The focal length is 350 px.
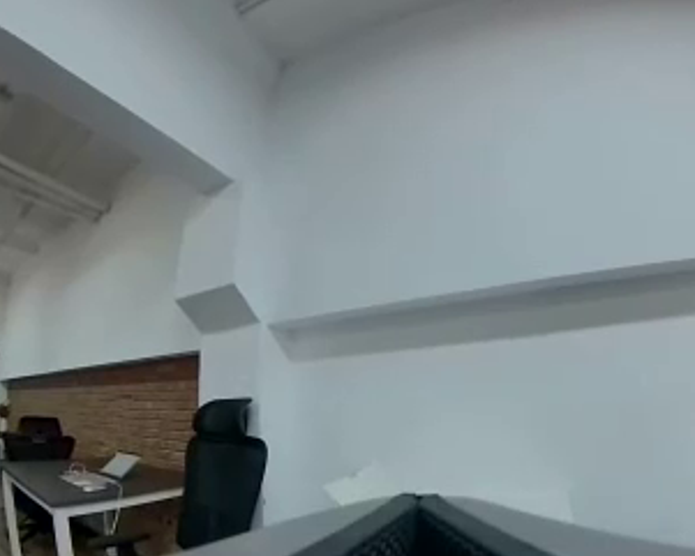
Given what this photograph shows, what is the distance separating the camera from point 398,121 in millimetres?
1466

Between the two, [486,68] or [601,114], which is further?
[486,68]

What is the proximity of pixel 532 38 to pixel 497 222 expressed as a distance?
0.951 metres

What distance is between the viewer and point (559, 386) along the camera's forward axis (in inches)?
38.68

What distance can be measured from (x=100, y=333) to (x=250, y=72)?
2.024 meters

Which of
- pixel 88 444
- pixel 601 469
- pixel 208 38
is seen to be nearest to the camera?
pixel 601 469

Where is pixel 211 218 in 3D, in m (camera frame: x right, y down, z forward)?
(-0.630, -0.283, 1.611)

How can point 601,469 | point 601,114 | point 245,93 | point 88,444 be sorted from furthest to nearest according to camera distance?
point 88,444
point 245,93
point 601,114
point 601,469

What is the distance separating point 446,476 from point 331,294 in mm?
807

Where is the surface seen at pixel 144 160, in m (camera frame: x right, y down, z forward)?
(-0.881, -0.520, 1.437)

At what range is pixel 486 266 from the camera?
1079 millimetres

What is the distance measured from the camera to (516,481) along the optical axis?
37.47 inches

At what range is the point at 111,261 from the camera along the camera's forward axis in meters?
2.535

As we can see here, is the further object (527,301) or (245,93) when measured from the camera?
(245,93)

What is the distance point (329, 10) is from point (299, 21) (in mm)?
188

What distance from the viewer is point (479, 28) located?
143.6 centimetres

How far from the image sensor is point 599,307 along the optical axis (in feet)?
3.259

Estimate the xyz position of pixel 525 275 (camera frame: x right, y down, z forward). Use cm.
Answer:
(55.3, -1.8, 100.4)

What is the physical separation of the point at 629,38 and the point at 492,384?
1563 mm

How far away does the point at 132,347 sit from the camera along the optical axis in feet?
6.729

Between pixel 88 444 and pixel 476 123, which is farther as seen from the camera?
pixel 88 444

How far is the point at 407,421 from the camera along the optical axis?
1.211 m

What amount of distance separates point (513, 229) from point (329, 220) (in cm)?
74.2
